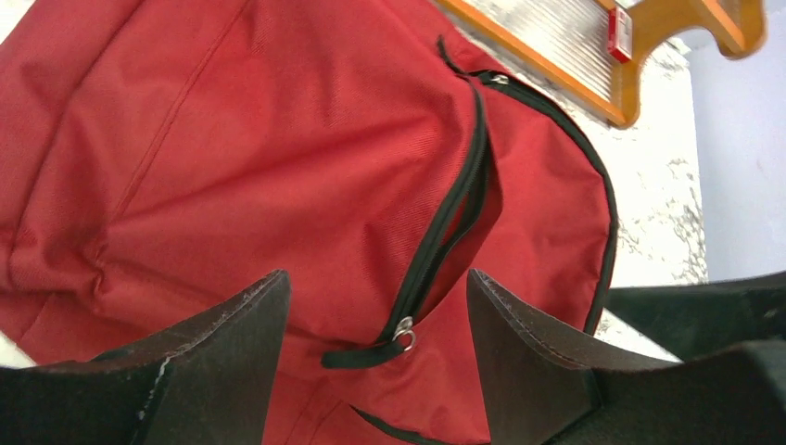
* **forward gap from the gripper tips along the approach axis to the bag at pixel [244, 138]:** 0.10m
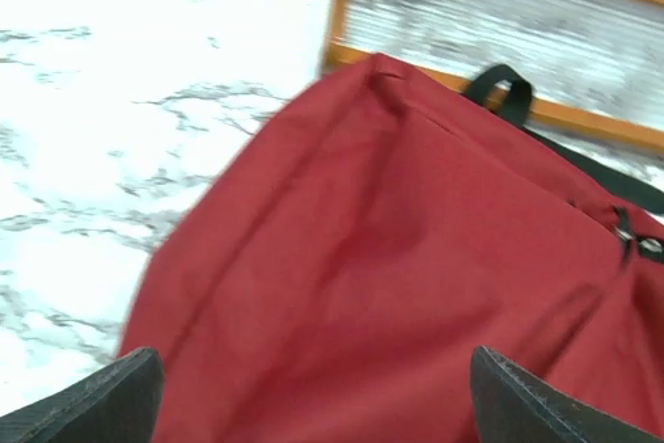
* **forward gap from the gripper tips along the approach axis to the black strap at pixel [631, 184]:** 0.28m
